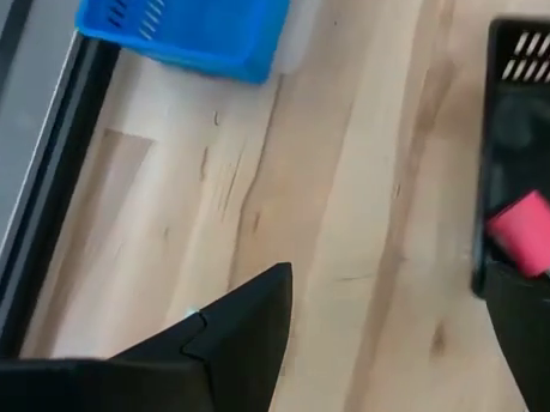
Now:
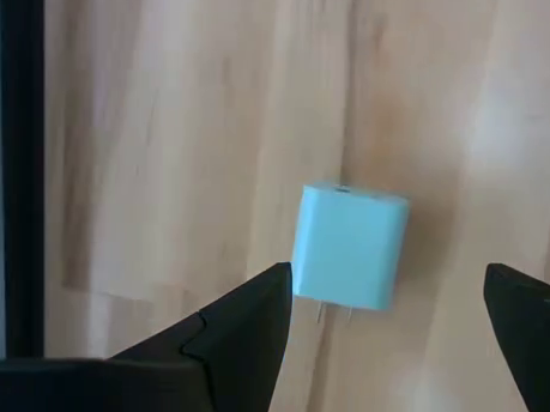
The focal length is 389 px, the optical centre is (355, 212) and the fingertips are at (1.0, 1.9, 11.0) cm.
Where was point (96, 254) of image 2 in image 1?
[62, 330]
